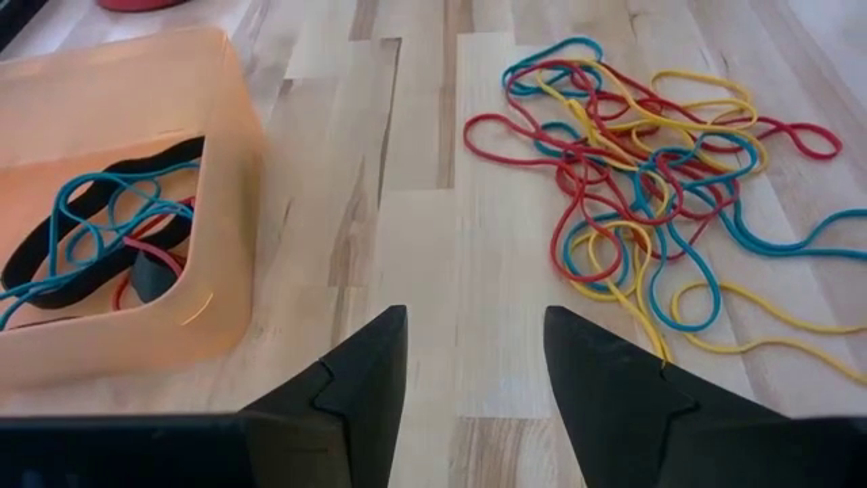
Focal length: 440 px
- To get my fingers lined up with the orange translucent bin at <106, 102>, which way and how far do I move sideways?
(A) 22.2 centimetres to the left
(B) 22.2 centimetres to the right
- A
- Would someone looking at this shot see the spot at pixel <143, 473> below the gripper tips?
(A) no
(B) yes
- B
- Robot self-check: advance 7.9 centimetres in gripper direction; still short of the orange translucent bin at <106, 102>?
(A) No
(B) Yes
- B
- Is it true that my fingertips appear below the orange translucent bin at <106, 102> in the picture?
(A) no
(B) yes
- B
